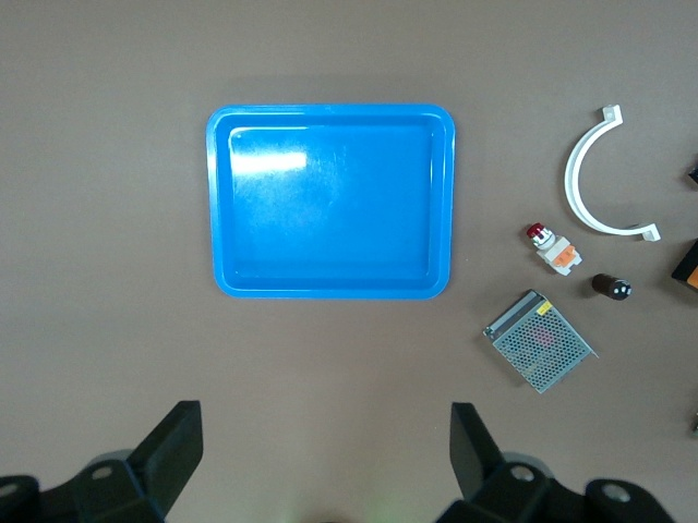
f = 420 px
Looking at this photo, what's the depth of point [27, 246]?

From the look of it, point [27, 246] is 0.626 meters from the camera.

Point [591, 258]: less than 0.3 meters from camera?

no

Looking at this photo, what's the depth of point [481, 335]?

Seen from the camera, point [481, 335] lies at a depth of 0.641 meters.

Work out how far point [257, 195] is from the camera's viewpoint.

Point [257, 195] has a depth from the camera of 0.607 meters.

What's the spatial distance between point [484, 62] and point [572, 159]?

The estimated distance from point [572, 159] to point [484, 62] is 0.179 meters.

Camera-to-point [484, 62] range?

Relative to the camera, point [484, 62] sits at a depth of 0.571 meters.

